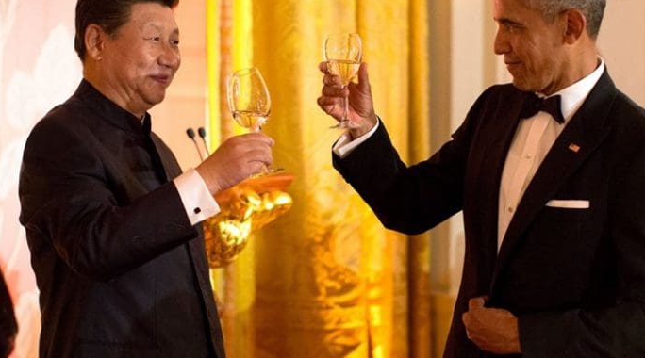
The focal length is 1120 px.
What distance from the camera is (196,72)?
3.66 metres

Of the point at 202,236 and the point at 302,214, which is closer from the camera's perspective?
the point at 202,236

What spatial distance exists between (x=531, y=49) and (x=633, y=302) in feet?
1.77

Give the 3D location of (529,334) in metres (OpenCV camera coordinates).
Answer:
(0.39, 0.29, 2.10)

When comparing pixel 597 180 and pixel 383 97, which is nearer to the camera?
pixel 597 180

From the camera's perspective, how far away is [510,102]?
2394 millimetres

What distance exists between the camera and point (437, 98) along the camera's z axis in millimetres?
4051

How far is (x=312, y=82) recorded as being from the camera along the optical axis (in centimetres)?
377

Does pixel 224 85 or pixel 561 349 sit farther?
pixel 224 85

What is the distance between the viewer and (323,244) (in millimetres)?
3813

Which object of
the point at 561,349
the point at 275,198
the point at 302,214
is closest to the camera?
the point at 561,349

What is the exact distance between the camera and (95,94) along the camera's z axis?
229 cm

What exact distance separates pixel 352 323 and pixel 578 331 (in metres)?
1.82

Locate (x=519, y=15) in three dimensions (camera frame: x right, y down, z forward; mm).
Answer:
(394, -327, 2235)

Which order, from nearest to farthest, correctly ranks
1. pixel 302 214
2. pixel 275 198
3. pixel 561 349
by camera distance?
1. pixel 561 349
2. pixel 275 198
3. pixel 302 214

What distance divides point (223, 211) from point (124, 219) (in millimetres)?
1000

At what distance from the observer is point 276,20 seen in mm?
3765

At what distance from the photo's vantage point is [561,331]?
2.09 m

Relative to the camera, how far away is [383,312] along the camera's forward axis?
12.8 ft

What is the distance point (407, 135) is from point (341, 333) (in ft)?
2.42

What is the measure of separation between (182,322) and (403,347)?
1.88 m

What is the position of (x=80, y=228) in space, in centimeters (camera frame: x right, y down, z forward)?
(-44, 9, 204)

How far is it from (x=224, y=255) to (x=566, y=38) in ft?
4.24
